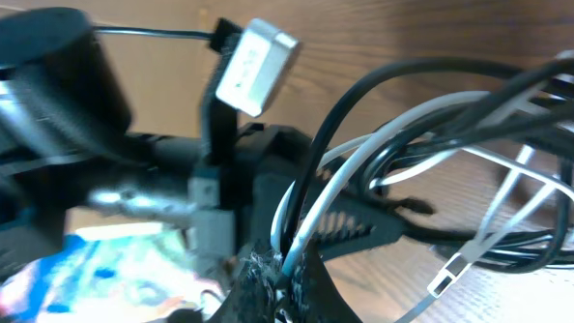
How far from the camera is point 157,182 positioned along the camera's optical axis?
172mm

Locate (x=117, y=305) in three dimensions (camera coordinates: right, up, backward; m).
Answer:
(-0.572, -0.484, -1.039)

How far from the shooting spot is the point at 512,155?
20.0cm

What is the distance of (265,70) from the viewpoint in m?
0.142

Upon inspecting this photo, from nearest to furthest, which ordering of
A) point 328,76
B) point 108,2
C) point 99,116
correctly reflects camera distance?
point 99,116, point 328,76, point 108,2

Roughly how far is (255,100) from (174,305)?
119.9 centimetres

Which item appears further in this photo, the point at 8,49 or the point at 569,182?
the point at 569,182

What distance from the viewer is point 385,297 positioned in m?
0.296

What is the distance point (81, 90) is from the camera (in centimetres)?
14.0

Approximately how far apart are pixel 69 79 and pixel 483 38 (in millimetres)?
248

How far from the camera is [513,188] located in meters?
0.200

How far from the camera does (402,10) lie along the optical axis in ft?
0.896

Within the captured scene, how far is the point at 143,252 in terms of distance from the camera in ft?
3.390

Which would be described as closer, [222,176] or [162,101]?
[222,176]

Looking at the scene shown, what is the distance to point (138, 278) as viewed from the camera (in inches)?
41.28

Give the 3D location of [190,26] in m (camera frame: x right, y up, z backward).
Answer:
(-0.282, 0.395, -0.898)

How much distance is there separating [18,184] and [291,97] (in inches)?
13.42

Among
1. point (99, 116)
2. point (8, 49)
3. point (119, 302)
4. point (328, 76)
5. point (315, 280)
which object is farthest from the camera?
point (119, 302)

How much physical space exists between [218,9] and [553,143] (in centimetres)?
77.0

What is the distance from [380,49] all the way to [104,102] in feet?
0.793

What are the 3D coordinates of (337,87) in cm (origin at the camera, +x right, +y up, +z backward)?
(5.7, 8.3, -35.4)

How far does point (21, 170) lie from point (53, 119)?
4.2 cm

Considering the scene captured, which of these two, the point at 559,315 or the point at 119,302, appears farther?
the point at 119,302
